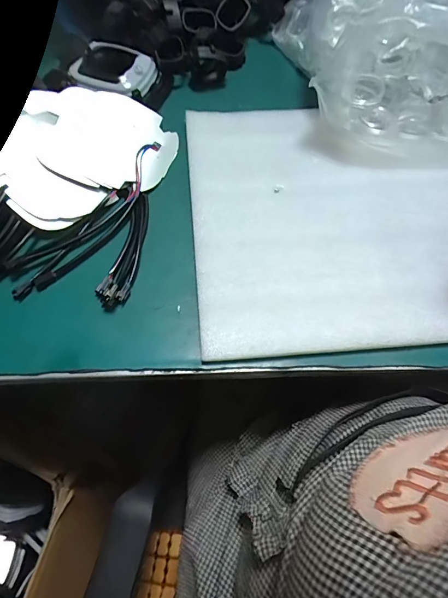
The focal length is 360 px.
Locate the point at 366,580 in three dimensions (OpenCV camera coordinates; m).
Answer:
(0.068, 0.133, 0.170)

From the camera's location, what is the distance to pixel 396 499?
19.8cm

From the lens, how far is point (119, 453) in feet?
1.973

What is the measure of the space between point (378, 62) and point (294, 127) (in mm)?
117

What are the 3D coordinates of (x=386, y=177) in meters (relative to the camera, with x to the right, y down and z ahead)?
(0.185, -0.138, 0.409)

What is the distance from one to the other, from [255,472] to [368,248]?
26.5 centimetres

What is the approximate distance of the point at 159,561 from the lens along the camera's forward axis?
20.91 inches

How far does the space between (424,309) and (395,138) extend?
21.8cm

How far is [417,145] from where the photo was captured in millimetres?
426

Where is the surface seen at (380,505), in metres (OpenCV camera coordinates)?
(0.086, 0.114, 0.198)

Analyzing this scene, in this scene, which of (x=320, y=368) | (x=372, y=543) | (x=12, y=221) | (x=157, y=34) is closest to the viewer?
(x=372, y=543)

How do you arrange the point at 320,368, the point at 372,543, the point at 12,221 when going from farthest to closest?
1. the point at 12,221
2. the point at 320,368
3. the point at 372,543

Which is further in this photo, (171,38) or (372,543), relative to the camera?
(171,38)

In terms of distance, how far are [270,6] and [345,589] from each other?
65.1cm

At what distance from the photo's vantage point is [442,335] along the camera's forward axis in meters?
0.336

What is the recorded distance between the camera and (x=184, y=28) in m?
0.480

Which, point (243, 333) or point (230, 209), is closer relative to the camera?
point (243, 333)

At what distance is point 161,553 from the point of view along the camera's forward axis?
1.754ft

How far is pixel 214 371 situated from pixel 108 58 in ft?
1.383

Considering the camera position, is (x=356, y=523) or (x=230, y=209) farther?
(x=230, y=209)

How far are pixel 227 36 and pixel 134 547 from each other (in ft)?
2.130

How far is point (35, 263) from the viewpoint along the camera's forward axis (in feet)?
1.203

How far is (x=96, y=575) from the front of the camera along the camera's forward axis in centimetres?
39.0
